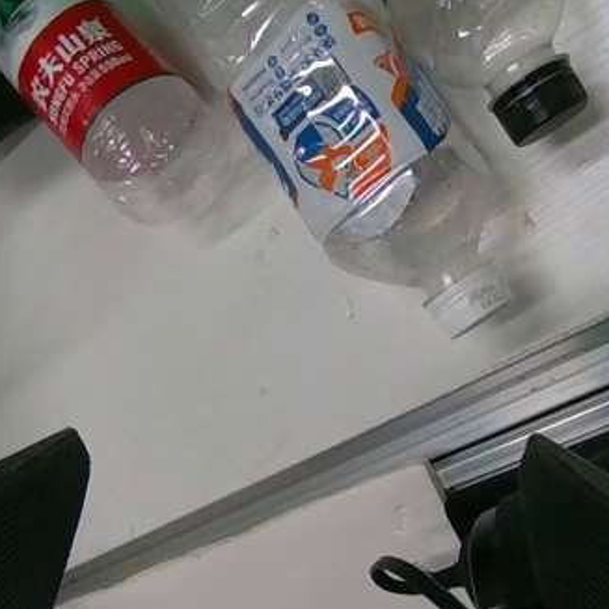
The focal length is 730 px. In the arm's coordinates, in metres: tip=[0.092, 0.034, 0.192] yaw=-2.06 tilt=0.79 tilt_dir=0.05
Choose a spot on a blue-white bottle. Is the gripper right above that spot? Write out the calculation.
Blue-white bottle: pixel (351, 140)
Where the gripper would land: (520, 316)
Error right in the picture ≈ -0.050 m
Error up in the picture ≈ 0.069 m
Picture right, in the arm's axes = (cos(yaw), sin(yaw)) = (cos(-2.06), sin(-2.06)) = (-0.470, -0.883)
Picture up, in the arm's axes = (-sin(yaw), cos(yaw)) = (0.883, -0.470)
Move = error right × picture right + error up × picture up = -0.050 × (-0.470, -0.883) + 0.069 × (0.883, -0.470) = (0.084, 0.012) m
New position = tip + move = (0.092, 0.034) + (0.084, 0.012) = (0.176, 0.046) m
Distance to move = √(0.084² + 0.012²) = 0.085 m
Lined up (within 0.02 m)? 0.085 ≥ 0.02, so no
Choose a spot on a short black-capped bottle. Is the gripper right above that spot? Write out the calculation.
Short black-capped bottle: pixel (481, 8)
Where the gripper would land: (520, 316)
Error right in the picture ≈ -0.008 m
Error up in the picture ≈ 0.110 m
Picture right, in the arm's axes = (cos(yaw), sin(yaw)) = (cos(-2.06), sin(-2.06)) = (-0.470, -0.883)
Picture up, in the arm's axes = (-sin(yaw), cos(yaw)) = (0.883, -0.470)
Move = error right × picture right + error up × picture up = -0.008 × (-0.470, -0.883) + 0.110 × (0.883, -0.470) = (0.101, -0.045) m
New position = tip + move = (0.092, 0.034) + (0.101, -0.045) = (0.193, -0.011) m
Distance to move = √(0.101² + (-0.045)²) = 0.111 m
Lined up (within 0.02 m)? 0.111 ≥ 0.02, so no
